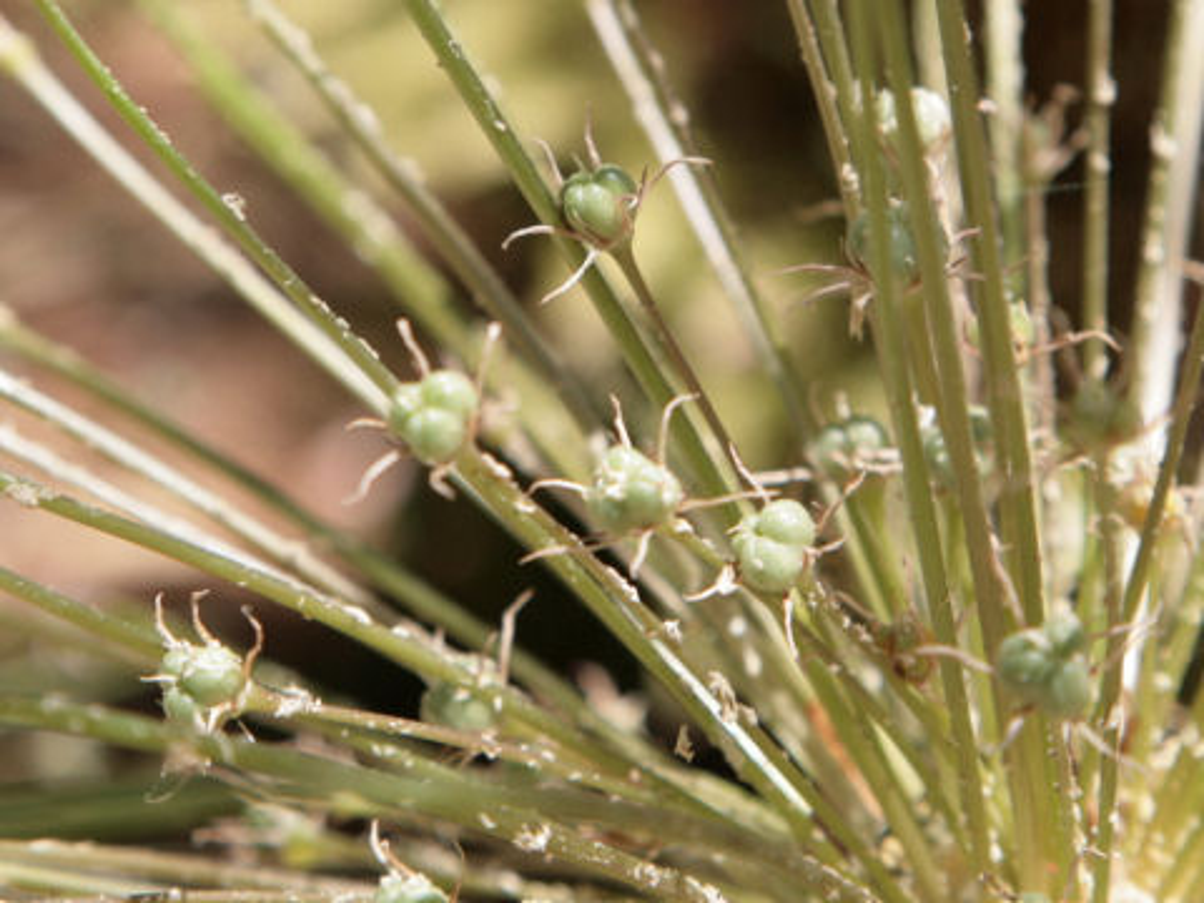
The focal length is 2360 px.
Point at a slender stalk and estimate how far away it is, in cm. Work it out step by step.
Location: (673, 349)
Edges: (618, 249), (738, 465)
Span in the image = √((738 − 618)² + (465 − 249)²) = 247 px
True span ≈ 1.6 cm
Depth = focal length × true span ÷ span in the image = 2360 × 1.6 ÷ 247 = 15.3 cm
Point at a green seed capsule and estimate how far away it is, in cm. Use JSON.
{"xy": [435, 415], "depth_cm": 13.5}
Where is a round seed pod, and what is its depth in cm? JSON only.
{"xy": [633, 492], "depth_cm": 13.7}
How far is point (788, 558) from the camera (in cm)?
14.4
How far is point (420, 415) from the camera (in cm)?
13.6
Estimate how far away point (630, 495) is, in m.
0.137
